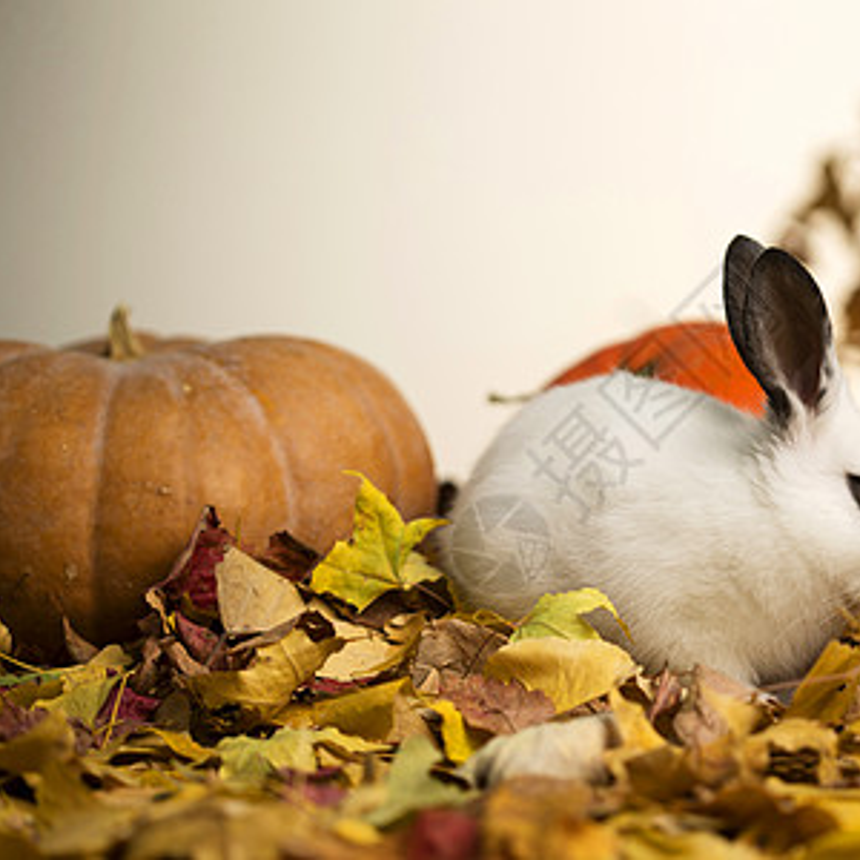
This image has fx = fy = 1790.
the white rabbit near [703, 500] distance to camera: 81 cm
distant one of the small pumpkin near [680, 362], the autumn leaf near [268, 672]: The small pumpkin
